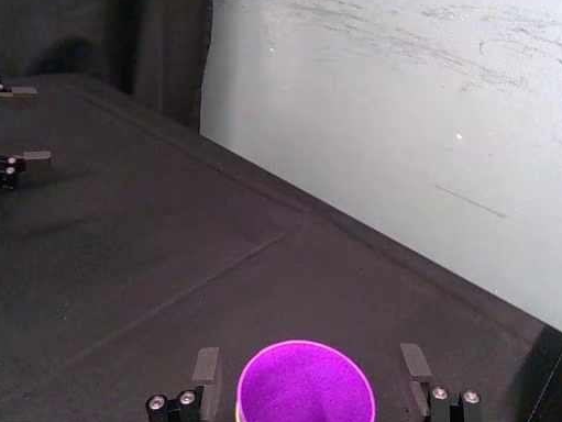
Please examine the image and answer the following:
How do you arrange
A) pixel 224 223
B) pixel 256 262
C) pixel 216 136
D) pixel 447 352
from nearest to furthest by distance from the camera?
pixel 447 352 → pixel 256 262 → pixel 224 223 → pixel 216 136

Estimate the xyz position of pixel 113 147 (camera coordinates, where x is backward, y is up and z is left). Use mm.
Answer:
(-577, 84, 222)

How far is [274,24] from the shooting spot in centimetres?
82.2

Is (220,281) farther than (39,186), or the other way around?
(39,186)

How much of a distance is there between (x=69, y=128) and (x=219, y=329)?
1.390ft

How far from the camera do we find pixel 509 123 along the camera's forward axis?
59.5cm

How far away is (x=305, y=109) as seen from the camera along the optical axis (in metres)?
0.84

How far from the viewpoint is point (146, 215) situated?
45.9cm

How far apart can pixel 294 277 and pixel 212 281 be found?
7.6 centimetres

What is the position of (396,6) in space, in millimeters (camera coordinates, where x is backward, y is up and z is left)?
(-652, 307, -173)

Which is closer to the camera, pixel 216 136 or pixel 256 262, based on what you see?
pixel 256 262

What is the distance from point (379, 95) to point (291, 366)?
23.49 inches

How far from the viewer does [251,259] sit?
0.42 metres

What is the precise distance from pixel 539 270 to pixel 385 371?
428 mm

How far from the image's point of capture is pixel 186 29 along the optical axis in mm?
795

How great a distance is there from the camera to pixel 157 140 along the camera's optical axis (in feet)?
2.01

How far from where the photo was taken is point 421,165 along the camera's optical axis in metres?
0.71

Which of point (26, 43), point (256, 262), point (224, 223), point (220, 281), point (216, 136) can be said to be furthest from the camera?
point (216, 136)

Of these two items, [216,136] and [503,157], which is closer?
[503,157]

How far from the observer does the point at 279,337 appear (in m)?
0.34

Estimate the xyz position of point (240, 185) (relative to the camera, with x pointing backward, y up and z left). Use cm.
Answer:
(-53.6, 3.1, 5.0)

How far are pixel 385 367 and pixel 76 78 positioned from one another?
0.73m

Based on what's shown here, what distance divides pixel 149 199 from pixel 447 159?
1.484 feet
